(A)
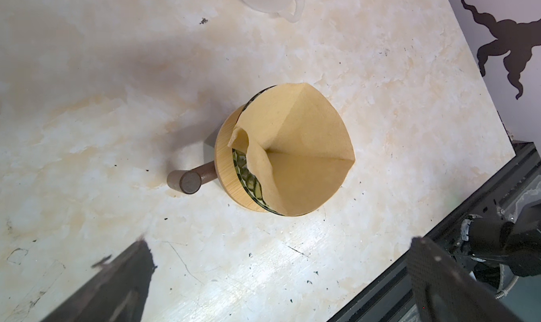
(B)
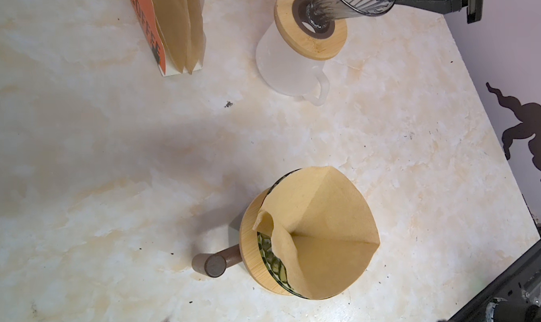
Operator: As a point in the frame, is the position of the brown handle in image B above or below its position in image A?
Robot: below
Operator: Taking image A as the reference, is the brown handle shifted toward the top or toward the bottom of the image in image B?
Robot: toward the bottom
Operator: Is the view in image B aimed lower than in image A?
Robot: no
